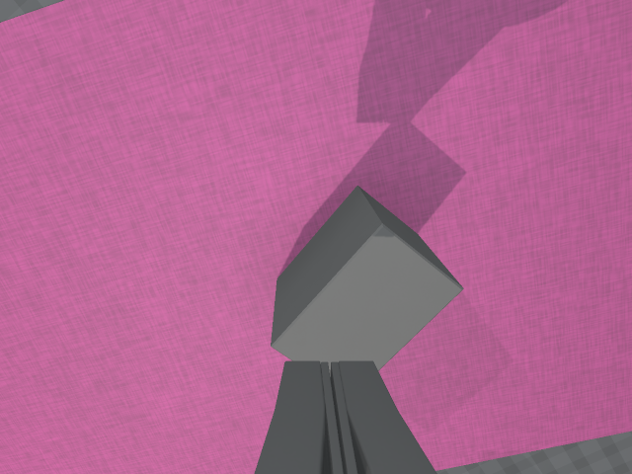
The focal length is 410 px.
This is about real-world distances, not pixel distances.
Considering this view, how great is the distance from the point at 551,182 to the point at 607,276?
70 mm

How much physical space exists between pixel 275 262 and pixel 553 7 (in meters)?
0.183

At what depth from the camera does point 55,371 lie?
25.3 centimetres

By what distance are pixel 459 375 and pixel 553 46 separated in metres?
0.190

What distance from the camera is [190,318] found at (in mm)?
245

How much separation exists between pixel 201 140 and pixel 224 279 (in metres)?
0.079

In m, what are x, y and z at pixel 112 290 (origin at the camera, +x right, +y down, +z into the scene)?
(-0.120, 0.032, 0.236)

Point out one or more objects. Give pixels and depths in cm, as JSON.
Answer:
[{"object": "box", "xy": [358, 288], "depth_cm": 16.7}]

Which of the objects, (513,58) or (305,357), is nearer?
(305,357)

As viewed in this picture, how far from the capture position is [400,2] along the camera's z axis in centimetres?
19.4

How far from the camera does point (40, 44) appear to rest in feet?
0.627

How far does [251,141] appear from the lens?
0.212m

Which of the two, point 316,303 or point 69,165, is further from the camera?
point 69,165

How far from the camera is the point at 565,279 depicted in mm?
248

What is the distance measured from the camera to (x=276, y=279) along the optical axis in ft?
0.774

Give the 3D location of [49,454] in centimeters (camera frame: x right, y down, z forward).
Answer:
(-18.4, 15.0, 27.5)

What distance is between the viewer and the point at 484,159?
221mm
